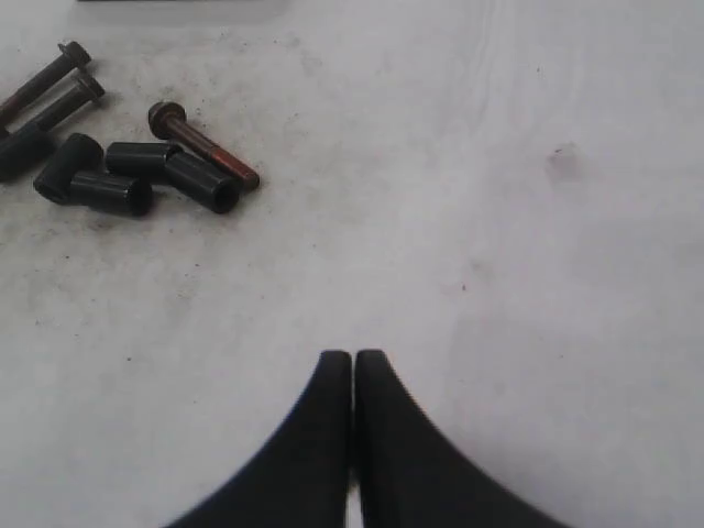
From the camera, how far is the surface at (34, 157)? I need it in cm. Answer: 28.8 cm.
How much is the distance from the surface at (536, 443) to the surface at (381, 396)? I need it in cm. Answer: 10.1 cm.
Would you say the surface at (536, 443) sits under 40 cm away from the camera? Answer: Yes.
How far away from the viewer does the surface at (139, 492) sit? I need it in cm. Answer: 18.3 cm.
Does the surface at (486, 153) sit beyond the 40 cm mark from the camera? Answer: No.
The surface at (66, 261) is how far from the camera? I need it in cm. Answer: 24.5 cm.
